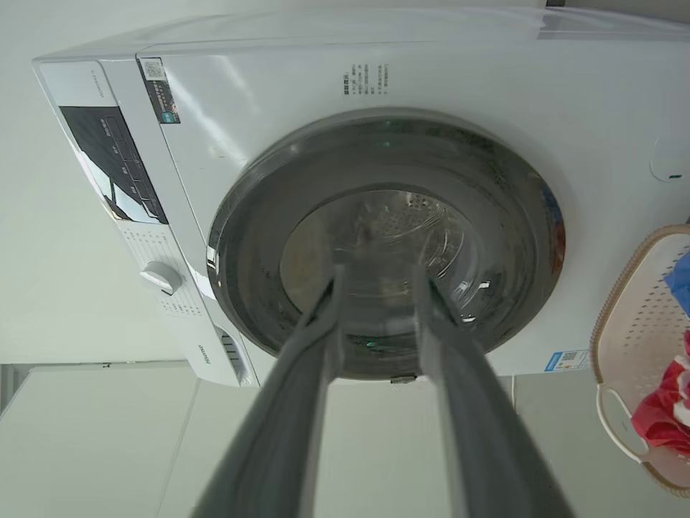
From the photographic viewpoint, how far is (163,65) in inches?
14.00

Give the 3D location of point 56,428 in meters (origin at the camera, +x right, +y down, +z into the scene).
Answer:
(-0.976, 0.574, 1.248)

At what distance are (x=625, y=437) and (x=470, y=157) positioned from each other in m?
0.449

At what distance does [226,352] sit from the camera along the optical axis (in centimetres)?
66.1

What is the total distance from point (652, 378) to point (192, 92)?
73.5 cm

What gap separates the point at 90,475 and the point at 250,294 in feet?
3.472

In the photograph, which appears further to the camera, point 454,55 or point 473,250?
point 473,250

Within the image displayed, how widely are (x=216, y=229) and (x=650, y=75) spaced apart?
515mm

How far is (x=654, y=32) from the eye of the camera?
340 millimetres

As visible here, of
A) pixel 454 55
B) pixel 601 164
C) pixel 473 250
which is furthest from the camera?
pixel 473 250

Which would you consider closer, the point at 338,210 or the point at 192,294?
the point at 338,210

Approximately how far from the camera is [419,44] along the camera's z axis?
0.339m

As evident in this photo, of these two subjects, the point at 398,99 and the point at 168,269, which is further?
the point at 168,269

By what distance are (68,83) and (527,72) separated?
476 millimetres

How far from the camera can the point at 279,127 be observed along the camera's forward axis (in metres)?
0.393

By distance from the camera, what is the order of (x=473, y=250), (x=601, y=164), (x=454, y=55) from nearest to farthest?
(x=454, y=55), (x=601, y=164), (x=473, y=250)

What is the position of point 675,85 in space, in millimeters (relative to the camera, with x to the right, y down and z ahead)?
(369, -195, 353)

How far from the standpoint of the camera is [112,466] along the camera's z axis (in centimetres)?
111.7

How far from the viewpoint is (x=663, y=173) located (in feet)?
1.373

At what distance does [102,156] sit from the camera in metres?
0.432

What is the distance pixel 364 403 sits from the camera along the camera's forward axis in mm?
1159

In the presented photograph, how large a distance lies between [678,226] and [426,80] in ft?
1.073

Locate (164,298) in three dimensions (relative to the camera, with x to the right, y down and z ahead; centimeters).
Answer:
(-28.7, 6.2, 58.9)
